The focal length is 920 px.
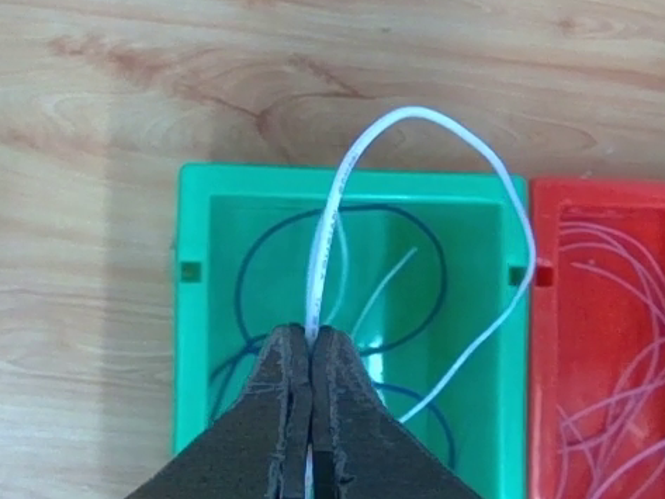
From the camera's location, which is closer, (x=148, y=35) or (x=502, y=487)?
(x=502, y=487)

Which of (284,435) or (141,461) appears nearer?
(284,435)

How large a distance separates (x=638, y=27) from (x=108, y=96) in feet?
0.78

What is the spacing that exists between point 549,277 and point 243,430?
236 mm

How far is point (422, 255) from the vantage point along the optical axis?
0.39m

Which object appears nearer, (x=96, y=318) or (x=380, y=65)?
(x=96, y=318)

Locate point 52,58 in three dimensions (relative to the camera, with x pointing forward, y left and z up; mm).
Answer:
(361, 112, 76)

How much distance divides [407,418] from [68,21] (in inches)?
8.36

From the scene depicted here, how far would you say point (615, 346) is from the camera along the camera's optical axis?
1.332ft

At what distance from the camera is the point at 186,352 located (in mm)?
292

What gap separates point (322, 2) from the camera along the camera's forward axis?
1.260 ft

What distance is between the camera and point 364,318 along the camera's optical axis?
38.2 centimetres

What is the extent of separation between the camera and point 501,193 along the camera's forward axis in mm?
315

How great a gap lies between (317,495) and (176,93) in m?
0.30

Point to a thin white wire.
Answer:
(422, 113)

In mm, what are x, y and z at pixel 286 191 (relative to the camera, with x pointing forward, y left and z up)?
(299, 15, 19)

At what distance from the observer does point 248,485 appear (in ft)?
0.27

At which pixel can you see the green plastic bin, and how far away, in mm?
(194,335), 293 mm

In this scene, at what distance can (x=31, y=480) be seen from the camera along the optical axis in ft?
1.17
